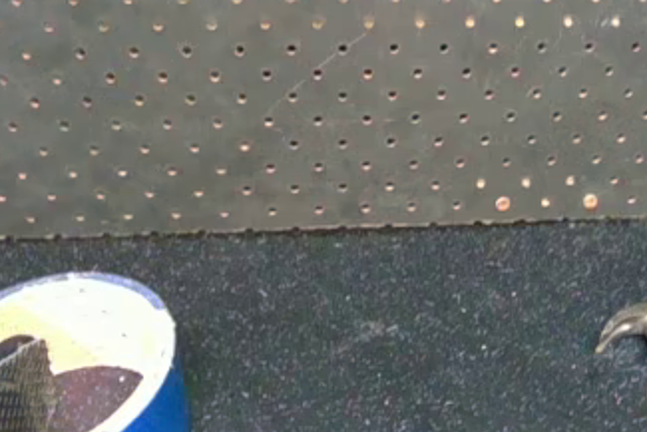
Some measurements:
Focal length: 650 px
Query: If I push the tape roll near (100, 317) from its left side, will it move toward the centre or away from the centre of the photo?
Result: Toward the centre
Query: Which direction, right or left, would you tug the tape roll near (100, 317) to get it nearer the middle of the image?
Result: Right
